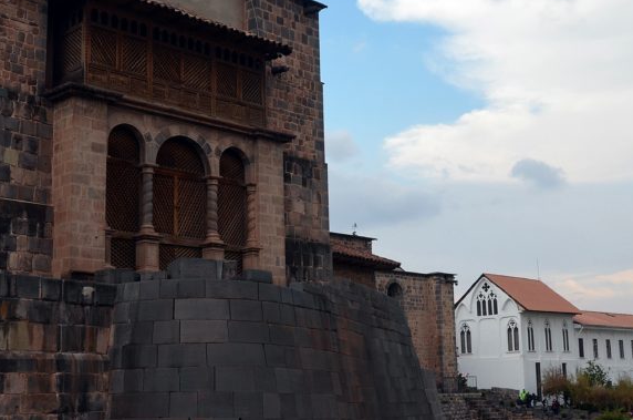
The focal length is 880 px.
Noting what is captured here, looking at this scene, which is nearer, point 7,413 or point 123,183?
point 7,413

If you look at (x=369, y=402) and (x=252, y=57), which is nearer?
(x=369, y=402)

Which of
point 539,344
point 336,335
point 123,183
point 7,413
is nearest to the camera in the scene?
point 7,413

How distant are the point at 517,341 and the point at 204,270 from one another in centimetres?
5116

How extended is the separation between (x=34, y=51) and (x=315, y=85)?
8.70 metres

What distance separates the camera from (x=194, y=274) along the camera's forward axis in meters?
14.8

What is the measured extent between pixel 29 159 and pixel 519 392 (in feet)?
140

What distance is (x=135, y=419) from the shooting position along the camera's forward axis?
1383 cm

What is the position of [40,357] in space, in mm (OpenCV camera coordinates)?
(-4187, 2232, 13235)

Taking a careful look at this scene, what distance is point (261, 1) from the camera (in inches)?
966

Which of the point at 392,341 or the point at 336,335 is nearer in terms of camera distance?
the point at 336,335

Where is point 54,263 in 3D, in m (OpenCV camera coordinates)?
(-5.48, 1.11, 18.28)

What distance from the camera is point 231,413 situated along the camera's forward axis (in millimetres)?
13886

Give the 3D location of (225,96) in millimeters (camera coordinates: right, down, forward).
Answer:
(-2246, -2772, 21611)

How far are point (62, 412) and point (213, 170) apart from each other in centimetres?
861

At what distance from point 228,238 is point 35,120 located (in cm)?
543

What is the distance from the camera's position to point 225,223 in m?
21.4

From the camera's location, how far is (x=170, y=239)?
64.7 ft

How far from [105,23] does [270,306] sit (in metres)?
8.06

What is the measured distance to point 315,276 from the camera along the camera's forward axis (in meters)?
24.1

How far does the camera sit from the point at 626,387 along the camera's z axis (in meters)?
55.8

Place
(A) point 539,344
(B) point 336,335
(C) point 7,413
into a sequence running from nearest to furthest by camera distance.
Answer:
1. (C) point 7,413
2. (B) point 336,335
3. (A) point 539,344

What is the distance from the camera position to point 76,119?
18346 millimetres
